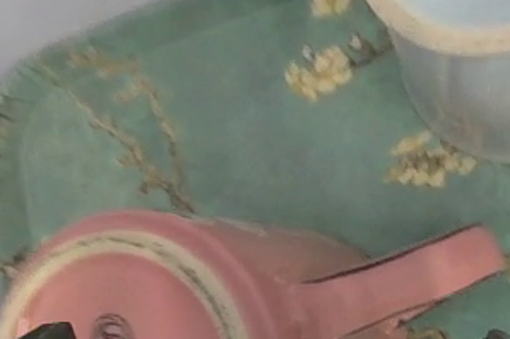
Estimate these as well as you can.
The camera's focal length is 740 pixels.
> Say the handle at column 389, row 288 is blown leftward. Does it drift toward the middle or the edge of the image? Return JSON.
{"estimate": "the middle"}
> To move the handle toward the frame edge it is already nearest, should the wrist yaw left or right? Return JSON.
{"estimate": "left"}
